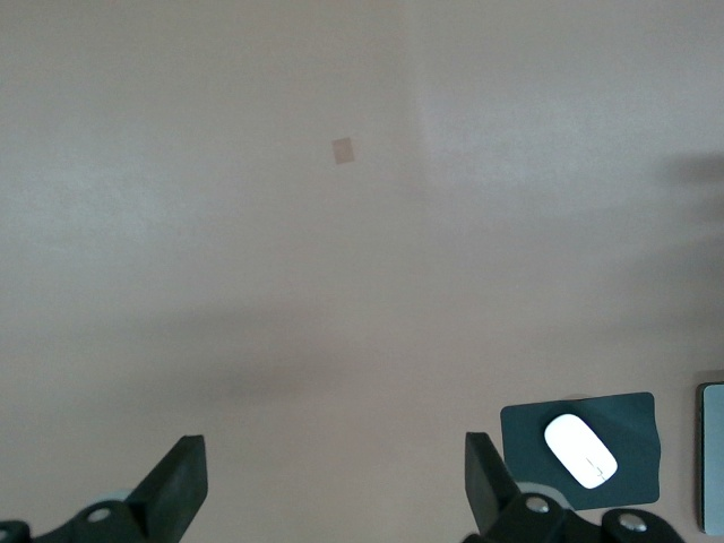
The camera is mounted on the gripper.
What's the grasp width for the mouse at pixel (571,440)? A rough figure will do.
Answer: 0.06 metres.
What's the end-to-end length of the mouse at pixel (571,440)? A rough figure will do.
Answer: 0.11 metres.
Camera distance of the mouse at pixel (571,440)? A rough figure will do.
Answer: 0.56 metres.
